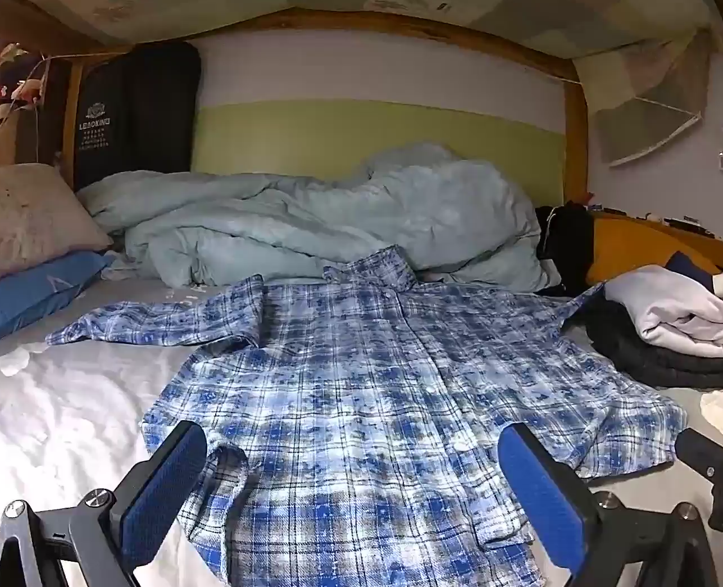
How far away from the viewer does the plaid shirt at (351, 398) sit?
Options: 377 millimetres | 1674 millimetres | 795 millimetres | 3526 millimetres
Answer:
377 millimetres
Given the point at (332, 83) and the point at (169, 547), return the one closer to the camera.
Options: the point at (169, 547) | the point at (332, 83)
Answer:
the point at (169, 547)
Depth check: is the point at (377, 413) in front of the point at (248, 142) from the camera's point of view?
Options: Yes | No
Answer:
Yes
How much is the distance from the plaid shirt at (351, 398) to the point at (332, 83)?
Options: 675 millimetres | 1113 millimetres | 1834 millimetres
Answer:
1113 millimetres
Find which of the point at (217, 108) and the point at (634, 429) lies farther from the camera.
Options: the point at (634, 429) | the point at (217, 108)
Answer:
the point at (217, 108)
